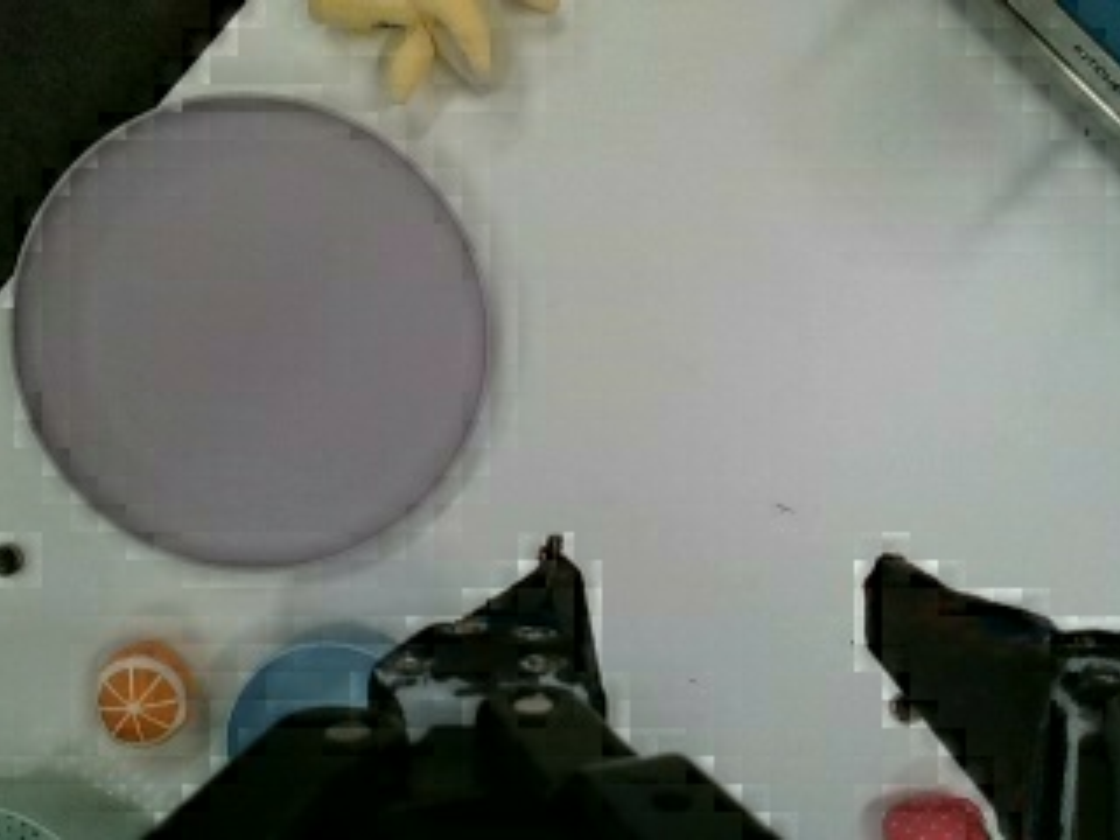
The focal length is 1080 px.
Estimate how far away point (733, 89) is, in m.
0.541
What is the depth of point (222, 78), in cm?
52.8
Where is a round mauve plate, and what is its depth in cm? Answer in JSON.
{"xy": [250, 327], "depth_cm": 51.9}
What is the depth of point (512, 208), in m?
0.534
